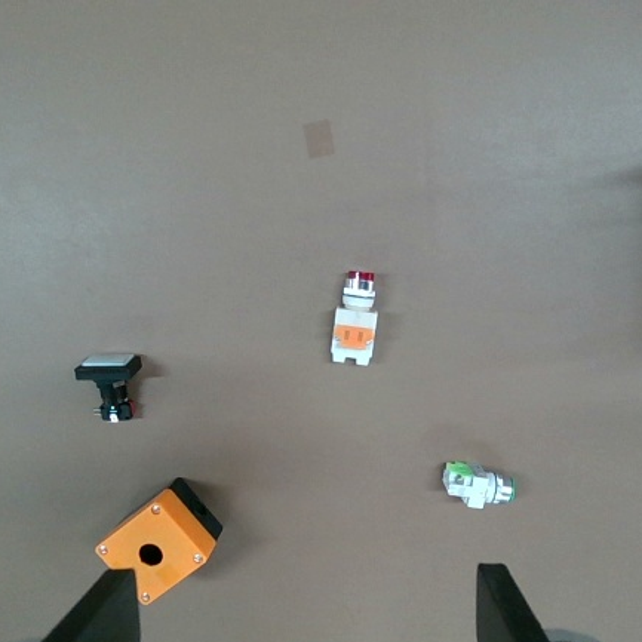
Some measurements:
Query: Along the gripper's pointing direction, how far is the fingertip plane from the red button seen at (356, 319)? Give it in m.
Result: It's 0.346 m.
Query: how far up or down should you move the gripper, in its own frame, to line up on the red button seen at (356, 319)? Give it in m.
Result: Move 0.070 m up.
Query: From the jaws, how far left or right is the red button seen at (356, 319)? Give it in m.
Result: 0.018 m to the right, approximately.
